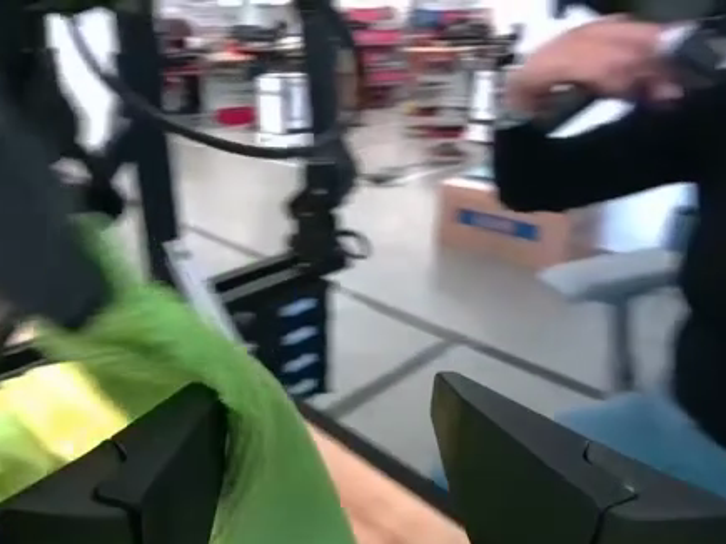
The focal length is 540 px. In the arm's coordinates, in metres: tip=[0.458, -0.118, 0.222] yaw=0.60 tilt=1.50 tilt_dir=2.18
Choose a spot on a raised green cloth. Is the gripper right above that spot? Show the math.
Raised green cloth: at (254, 418)
Where the gripper would land: below the image
Gap right in the image ≈ -0.018 m
Gap up in the image ≈ -0.003 m
Image right, in the arm's axes = (cos(yaw), sin(yaw)) = (cos(0.60), sin(0.60)) = (0.825, 0.565)
Image up, in the arm's axes = (-sin(yaw), cos(yaw)) = (-0.565, 0.825)
Move = gap right * image right + gap up * image up = -0.018 * (0.825, 0.565) + (-0.003) * (-0.565, 0.825) = (-0.013, -0.013) m
Goal = tip + move = (0.458, -0.118) + (-0.013, -0.013) = (0.445, -0.131) m
Distance to move = sqrt((-0.013)^2 + (-0.013)^2) = 0.018 m
Lined up (within 0.02 m)? 0.018 < 0.02, so yes
